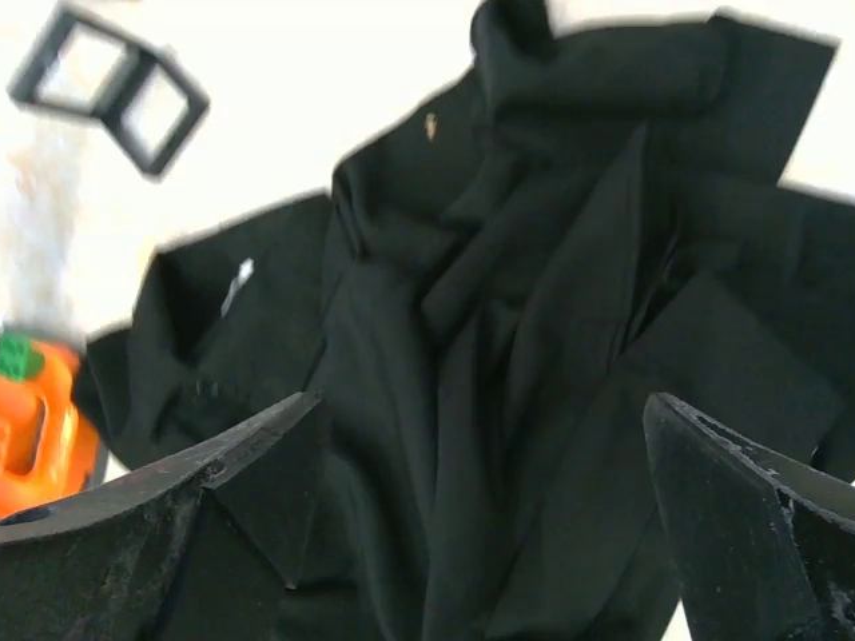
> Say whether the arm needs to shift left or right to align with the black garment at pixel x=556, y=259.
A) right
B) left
A
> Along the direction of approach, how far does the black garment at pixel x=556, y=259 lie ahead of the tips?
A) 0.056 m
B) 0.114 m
B
